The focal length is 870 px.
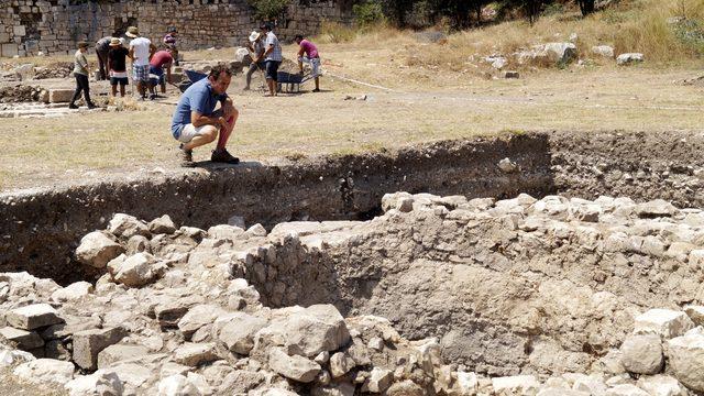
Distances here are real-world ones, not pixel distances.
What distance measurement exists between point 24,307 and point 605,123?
9144 mm

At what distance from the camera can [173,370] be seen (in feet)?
15.8

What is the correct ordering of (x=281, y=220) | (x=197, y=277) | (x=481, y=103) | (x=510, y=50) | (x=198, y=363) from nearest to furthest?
1. (x=198, y=363)
2. (x=197, y=277)
3. (x=281, y=220)
4. (x=481, y=103)
5. (x=510, y=50)

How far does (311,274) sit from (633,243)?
275cm

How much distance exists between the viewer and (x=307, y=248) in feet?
25.0

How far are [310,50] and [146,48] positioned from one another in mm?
3911

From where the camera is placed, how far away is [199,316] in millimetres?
5520

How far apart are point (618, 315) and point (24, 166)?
6.06 m

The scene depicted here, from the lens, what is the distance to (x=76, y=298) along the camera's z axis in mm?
6113

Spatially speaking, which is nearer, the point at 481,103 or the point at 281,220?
the point at 281,220

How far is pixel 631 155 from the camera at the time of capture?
37.7ft

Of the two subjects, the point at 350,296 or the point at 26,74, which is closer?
the point at 350,296

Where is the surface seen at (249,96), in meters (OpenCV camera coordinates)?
(-2.18, -2.16, 18.47)

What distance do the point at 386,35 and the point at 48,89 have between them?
43.5 feet

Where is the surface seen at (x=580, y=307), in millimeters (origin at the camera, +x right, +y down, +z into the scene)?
(1947, 934, 7418)

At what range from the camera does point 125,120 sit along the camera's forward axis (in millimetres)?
13789

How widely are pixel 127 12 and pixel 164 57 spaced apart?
523 inches

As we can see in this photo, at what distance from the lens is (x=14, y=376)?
15.0 feet

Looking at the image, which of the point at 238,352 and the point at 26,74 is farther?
the point at 26,74

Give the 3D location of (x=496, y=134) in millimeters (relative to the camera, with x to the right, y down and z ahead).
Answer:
(1917, -838, 11523)

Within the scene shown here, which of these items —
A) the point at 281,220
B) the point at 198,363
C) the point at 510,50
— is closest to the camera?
the point at 198,363

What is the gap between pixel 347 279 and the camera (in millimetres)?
7898

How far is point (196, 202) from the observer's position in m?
8.76
